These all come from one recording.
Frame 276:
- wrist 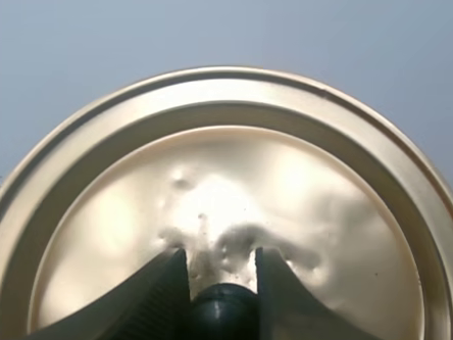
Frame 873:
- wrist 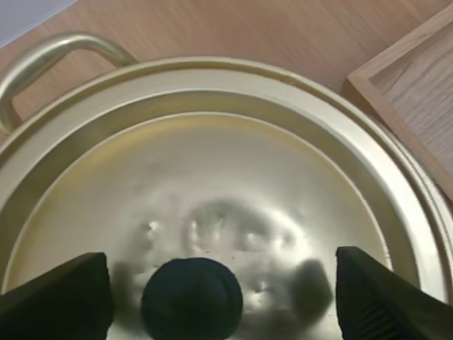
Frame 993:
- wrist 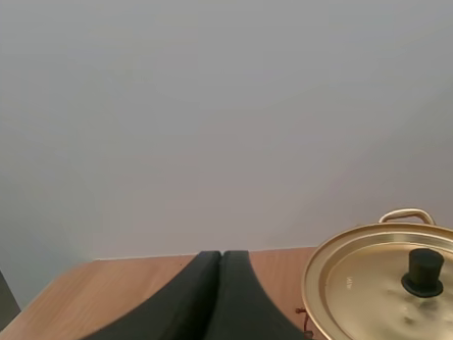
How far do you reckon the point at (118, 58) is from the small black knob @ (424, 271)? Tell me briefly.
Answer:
Estimated: 374 millimetres.
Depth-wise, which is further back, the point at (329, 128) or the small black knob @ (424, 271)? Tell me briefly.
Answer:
I'd go with the point at (329, 128).
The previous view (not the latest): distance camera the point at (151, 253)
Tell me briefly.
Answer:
About 133 millimetres.
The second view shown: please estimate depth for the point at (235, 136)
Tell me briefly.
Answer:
Roughly 148 millimetres.
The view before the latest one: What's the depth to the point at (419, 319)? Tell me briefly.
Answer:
I'd say 67 millimetres.
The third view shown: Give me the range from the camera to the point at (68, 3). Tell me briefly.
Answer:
Depth: 443 millimetres.
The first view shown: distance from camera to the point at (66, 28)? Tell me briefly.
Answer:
Roughly 342 millimetres.
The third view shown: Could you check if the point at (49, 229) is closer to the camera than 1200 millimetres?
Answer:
yep
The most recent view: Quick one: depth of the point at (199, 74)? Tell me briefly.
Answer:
Roughly 441 millimetres.
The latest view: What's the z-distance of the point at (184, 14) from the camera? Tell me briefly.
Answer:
I'd say 421 millimetres.
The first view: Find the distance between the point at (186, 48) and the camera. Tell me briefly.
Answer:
341 millimetres or so.
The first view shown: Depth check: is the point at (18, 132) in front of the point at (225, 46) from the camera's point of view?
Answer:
nope
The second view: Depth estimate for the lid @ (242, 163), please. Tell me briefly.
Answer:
About 144 millimetres from the camera.
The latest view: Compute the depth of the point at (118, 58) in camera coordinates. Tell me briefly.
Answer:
453 millimetres, roughly.
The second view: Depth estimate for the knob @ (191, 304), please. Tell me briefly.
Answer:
Maybe 113 millimetres.
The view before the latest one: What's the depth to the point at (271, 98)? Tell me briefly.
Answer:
That's 146 millimetres.
